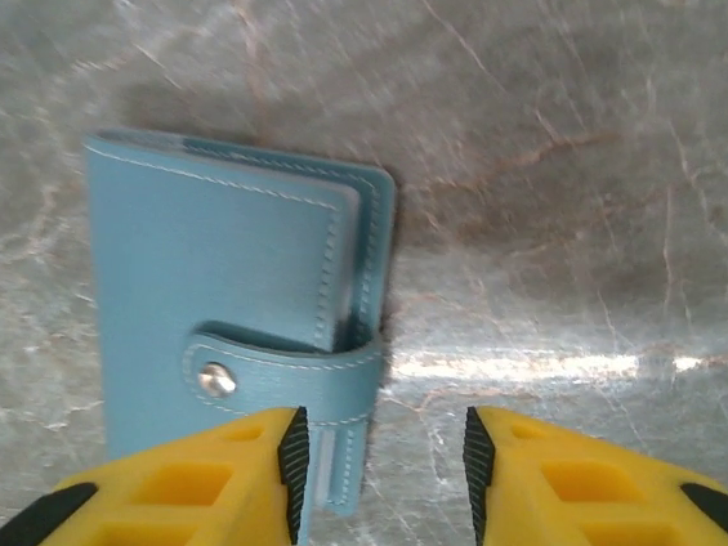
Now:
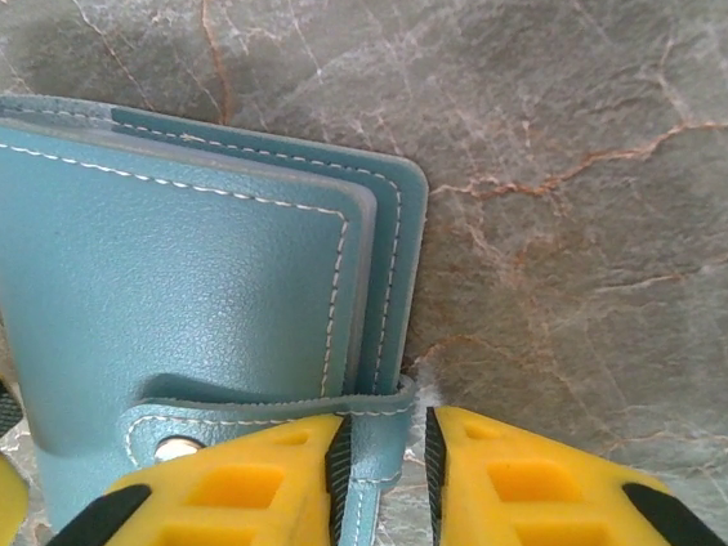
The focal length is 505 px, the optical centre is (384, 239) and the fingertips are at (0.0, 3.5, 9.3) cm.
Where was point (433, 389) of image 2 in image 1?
[406, 338]
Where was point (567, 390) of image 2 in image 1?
[499, 331]
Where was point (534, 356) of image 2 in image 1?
[475, 306]
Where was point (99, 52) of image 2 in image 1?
[178, 100]
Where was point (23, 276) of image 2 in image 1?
[117, 244]
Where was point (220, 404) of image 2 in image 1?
[246, 344]
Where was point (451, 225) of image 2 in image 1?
[415, 213]
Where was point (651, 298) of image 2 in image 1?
[547, 257]
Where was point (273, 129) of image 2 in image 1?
[294, 150]
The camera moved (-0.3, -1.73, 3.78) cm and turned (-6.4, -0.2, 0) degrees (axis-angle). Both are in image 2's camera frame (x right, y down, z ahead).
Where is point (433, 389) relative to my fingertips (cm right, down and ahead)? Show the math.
Match in image 1: (406, 338)
Lens distortion: small
With the camera's turn undone = (406, 338) rotated by (6.4, 0.2, 0) degrees = (407, 280)
Shift in y = 280 − 389 = -109 px
Pixels from centre = 280 − 239 = 41 px
Depth = (focal length × move down − pixels from centre × move ahead) ÷ shift = (505 × (-1.73) − 41 × 3.78) ÷ (-109) = (-873.65 − 154.98) ÷ (-109) = -1028.63 ÷ (-109) = 9.4 cm
Right of the camera = (x − centre x) × depth ÷ focal length = (433 − 384) × 9.4 ÷ 505 = 0.9 cm
Down from the camera = (y − centre y) × depth ÷ focal length = (389 − 239) × 9.4 ÷ 505 = 2.8 cm
From the fingertips = (right, down, depth) − fingertips = (0.9, 2.8, 9.4) − (0.0, 3.5, 9.3) = (0.9, -0.7, 0.1) cm
Would the fingertips close on that exact spot? yes
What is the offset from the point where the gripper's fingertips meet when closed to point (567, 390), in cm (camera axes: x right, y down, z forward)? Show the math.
Match in image 1: (499, 331)
Lens distortion: small
With the camera's turn undone = (499, 331) rotated by (6.4, 0.2, 0) degrees = (499, 274)
Shift in y = 274 − 390 = -116 px
Pixels from centre = 274 − 239 = 35 px
Depth = (focal length × move down − pixels from centre × move ahead) ÷ shift = (505 × (-1.73) − 35 × 3.78) ÷ (-116) = (-873.65 − 132.3) ÷ (-116) = -1005.95 ÷ (-116) = 8.7 cm
Right of the camera = (x − centre x) × depth ÷ focal length = (567 − 384) × 8.7 ÷ 505 = 3.2 cm
Down from the camera = (y − centre y) × depth ÷ focal length = (390 − 239) × 8.7 ÷ 505 = 2.6 cm
From the fingertips = (right, down, depth) − fingertips = (3.2, 2.6, 8.7) − (0.0, 3.5, 9.3) = (3.2, -0.9, -0.6) cm
Would the fingertips close on that exact spot? maybe
